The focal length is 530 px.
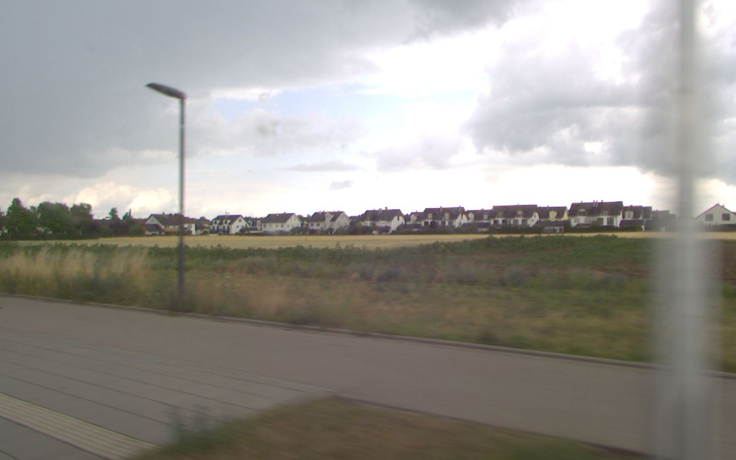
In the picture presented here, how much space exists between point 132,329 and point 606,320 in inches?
338

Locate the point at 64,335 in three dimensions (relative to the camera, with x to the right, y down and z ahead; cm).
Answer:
(-447, 150, 807)

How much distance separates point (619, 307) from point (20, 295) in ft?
48.8

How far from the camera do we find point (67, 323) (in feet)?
30.2

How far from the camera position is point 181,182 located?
1054 centimetres

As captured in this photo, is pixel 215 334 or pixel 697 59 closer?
pixel 697 59

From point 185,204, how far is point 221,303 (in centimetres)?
210

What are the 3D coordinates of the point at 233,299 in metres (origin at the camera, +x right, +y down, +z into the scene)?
(-2.60, 1.31, 10.40)

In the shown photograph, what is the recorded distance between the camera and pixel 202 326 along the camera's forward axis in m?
8.89

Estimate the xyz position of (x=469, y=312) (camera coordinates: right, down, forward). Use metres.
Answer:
(2.07, 1.62, 10.66)

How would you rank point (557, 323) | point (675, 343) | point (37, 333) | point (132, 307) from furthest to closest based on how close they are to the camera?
point (132, 307), point (557, 323), point (37, 333), point (675, 343)

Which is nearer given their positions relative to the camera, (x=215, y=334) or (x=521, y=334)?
(x=215, y=334)

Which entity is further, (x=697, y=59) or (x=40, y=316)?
(x=40, y=316)

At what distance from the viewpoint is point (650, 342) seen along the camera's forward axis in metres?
7.64

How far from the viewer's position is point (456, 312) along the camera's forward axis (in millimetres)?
10933

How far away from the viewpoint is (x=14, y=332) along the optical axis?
8282mm

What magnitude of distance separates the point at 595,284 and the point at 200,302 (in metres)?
12.1

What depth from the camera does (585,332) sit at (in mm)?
8530

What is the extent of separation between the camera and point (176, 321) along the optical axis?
9446 mm

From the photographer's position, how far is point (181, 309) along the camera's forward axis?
404 inches

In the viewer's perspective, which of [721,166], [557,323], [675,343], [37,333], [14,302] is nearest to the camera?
[721,166]

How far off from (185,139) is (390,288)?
8810mm

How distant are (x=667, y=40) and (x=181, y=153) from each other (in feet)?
32.5
